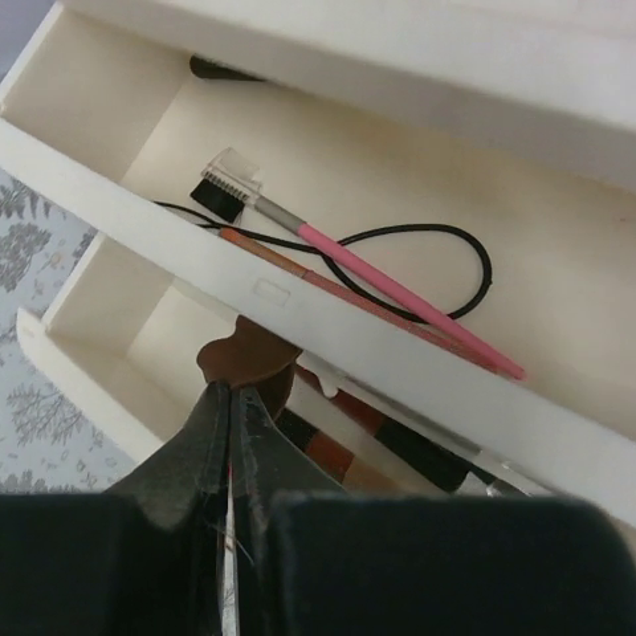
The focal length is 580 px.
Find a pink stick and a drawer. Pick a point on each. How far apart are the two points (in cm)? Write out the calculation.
Pink stick: pixel (394, 290), depth ≈ 19.9 cm
Drawer: pixel (635, 308), depth ≈ 17.3 cm
Gap across the image ≈ 6.7 cm
Depth gap = 19.9 − 17.3 = 2.6 cm
Straight-line distance = √(gap across the image² + depth gap²) = √(6.7² + 2.6²) = 7.2 cm
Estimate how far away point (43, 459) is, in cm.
41.3
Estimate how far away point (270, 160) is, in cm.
22.7
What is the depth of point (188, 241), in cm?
15.4
